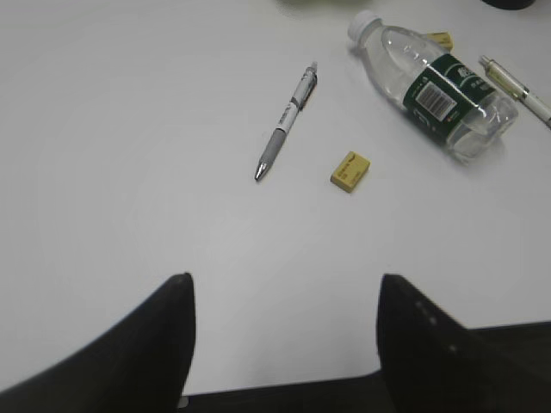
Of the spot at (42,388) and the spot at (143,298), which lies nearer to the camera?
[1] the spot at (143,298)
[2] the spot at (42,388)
[2]

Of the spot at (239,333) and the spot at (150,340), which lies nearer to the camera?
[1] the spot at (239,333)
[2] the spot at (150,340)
[2]

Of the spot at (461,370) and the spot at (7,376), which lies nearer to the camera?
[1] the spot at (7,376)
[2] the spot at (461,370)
[2]

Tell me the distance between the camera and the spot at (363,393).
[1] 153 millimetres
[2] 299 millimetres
[2]

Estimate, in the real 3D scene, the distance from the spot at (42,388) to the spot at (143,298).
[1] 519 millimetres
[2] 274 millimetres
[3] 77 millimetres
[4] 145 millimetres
[2]

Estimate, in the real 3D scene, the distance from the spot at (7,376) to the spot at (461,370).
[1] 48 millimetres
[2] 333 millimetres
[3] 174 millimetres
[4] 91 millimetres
[2]

